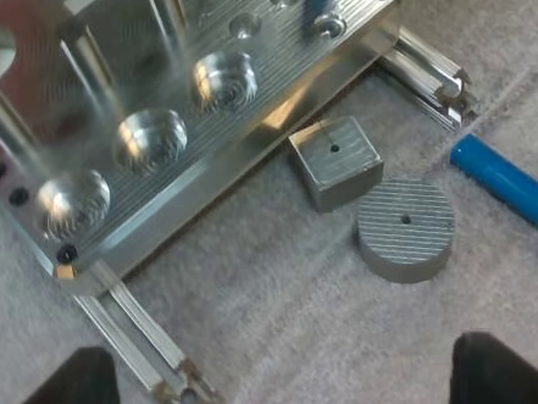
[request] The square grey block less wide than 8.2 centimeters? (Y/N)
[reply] Y
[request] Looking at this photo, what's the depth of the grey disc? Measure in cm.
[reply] 38.3 centimeters
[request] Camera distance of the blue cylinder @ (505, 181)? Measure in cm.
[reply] 39.8 centimeters
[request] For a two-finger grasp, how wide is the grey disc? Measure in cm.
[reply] 4.7 centimeters
